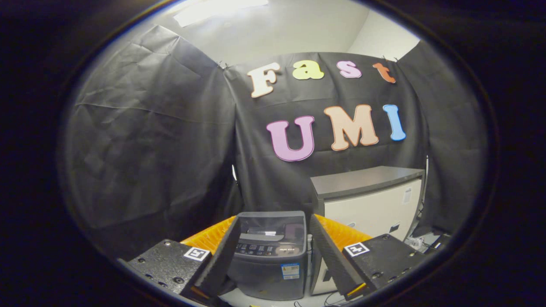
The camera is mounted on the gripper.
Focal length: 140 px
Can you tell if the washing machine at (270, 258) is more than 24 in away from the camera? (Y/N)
N

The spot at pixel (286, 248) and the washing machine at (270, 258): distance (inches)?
3.1 in

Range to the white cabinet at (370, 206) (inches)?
11.4 in

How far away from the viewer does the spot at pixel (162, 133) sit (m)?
0.409 m

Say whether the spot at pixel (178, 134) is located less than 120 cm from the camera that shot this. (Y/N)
Y

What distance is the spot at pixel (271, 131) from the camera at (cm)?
91.7 cm

